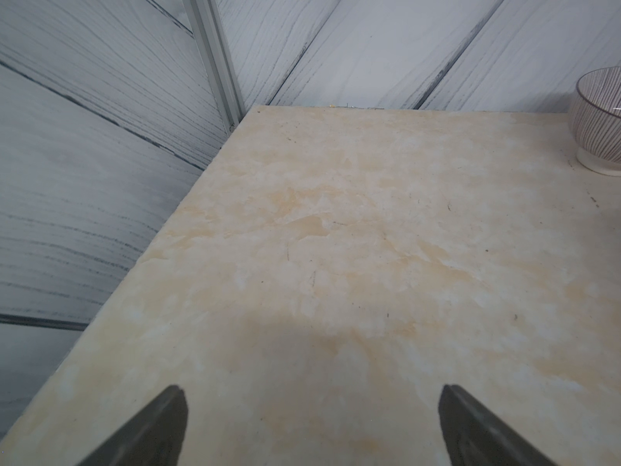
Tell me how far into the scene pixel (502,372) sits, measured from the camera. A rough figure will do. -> roughly 16 centimetres
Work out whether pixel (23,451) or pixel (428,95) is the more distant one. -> pixel (428,95)
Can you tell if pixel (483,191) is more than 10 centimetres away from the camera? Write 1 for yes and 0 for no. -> 1
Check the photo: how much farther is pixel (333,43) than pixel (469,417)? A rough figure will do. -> roughly 28 centimetres
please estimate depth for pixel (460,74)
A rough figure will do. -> roughly 34 centimetres
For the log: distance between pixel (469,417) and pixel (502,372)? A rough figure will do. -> roughly 12 centimetres
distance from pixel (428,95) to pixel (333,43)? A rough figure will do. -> roughly 14 centimetres
